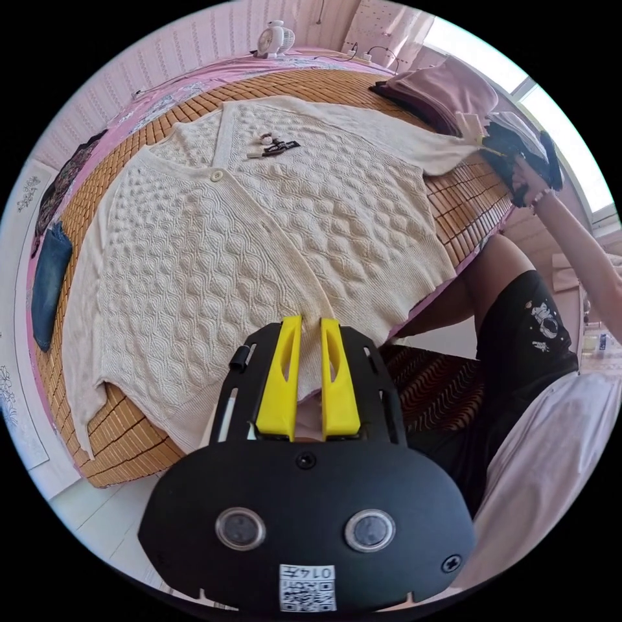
Prompt: Would you say pixel 323,304 sits under 0.1m away from the camera? Yes or no?
Response: no

Prompt: Does pixel 464,377 fall at a range of less than 0.5m from the camera? Yes or no?
Response: yes

Prompt: Pixel 412,418 vs pixel 244,287: how much deeper into the scene is the first? Report lengths in meters.
Response: With pixel 244,287 set to zero depth, pixel 412,418 sits at 0.141m.

Prompt: How long would a straight line from pixel 381,287 to pixel 172,251 be? Report lengths in meters.
Response: The Euclidean distance from pixel 381,287 to pixel 172,251 measures 0.238m.

Prompt: Pixel 244,287 is how far from pixel 216,172? Report lengths in meters.
Response: Pixel 244,287 lies at a distance from pixel 216,172 of about 0.173m.

Prompt: Is pixel 381,287 nearer than 0.34m to the camera or not? Yes or no?
Response: yes

Prompt: What's the camera depth reading for pixel 216,172? Report lengths in meters.
Response: In camera coordinates, pixel 216,172 has a depth of 0.174m.

